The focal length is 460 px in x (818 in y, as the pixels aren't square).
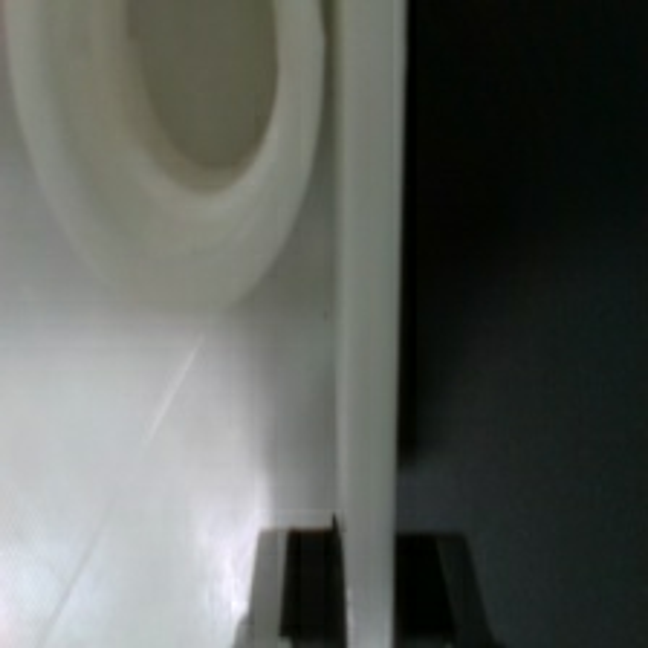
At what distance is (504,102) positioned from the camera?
0.097 metres

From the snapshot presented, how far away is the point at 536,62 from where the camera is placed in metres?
0.095

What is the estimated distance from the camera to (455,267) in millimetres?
103

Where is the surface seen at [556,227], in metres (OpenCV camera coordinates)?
(0.051, -0.011, 0.102)

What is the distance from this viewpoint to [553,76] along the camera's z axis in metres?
0.096

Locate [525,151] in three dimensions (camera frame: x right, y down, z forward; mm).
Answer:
(42, -20, 99)

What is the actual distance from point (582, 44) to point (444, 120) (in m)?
0.029

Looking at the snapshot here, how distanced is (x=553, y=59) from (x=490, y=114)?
0.046ft

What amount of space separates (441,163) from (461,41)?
0.014 meters

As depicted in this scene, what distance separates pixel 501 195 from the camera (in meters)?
0.100

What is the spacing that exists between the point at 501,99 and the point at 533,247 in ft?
0.067

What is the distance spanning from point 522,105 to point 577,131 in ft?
0.041

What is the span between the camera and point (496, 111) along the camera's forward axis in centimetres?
9.7

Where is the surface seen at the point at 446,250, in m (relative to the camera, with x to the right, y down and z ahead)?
(0.026, -0.009, 0.102)

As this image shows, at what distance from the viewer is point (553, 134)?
9.8cm

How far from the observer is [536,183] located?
0.100 metres

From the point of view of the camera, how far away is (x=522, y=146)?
9.8cm
